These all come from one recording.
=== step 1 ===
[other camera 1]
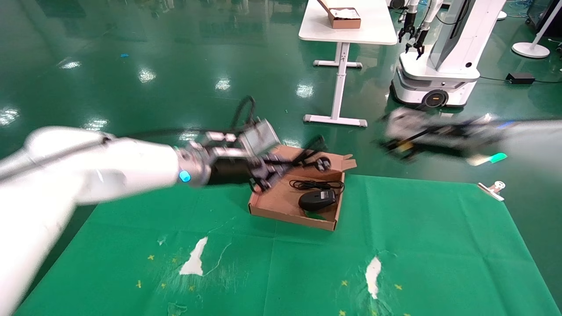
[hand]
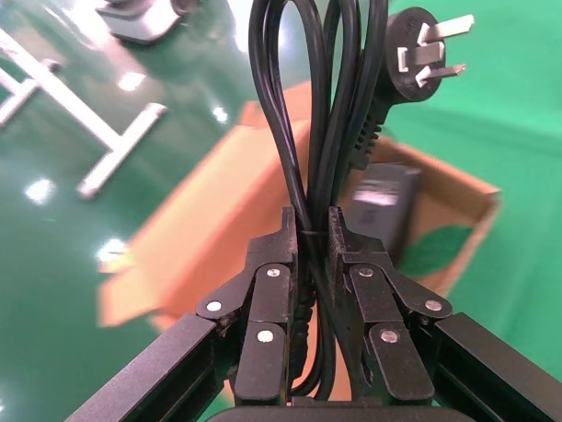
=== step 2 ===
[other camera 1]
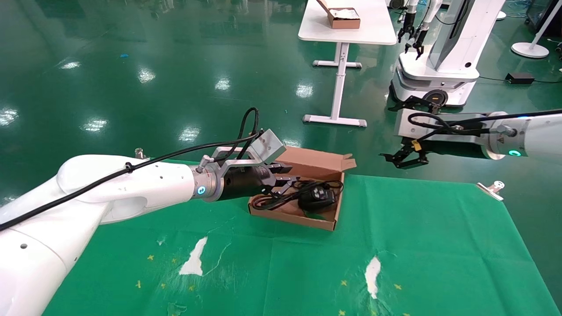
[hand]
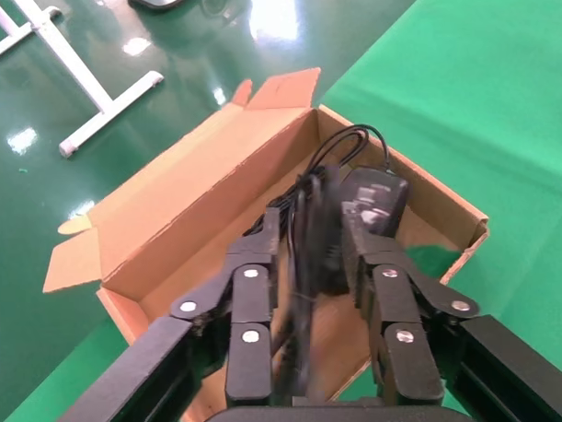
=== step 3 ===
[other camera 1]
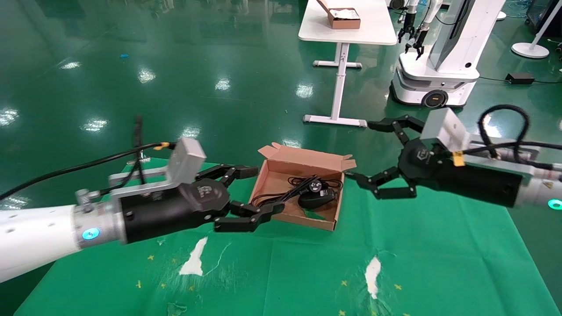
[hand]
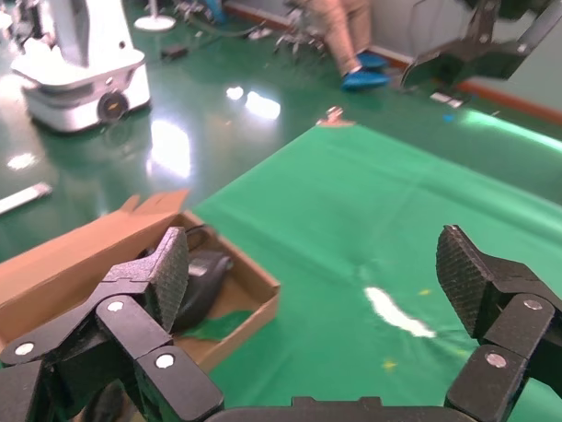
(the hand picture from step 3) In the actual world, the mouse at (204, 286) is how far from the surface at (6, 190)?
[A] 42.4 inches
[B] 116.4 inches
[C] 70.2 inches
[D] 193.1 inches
[C]
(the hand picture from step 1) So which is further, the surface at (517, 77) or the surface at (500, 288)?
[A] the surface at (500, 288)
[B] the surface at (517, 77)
[B]
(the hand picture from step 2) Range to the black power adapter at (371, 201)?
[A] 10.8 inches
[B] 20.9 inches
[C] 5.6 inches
[A]
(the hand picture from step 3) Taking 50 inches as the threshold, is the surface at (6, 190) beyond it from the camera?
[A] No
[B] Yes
[B]
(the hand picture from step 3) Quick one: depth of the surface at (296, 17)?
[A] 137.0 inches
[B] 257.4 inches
[A]
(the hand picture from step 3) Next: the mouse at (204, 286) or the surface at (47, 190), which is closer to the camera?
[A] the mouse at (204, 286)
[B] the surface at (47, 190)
[A]
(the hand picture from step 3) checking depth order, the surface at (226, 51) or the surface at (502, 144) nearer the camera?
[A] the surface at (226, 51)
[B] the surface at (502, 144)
[B]
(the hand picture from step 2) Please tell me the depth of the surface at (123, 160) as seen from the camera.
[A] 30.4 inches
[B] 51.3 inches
[B]
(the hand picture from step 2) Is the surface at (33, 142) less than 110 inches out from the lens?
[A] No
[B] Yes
[B]
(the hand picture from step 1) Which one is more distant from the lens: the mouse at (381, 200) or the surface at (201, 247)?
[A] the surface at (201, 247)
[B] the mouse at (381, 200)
[A]
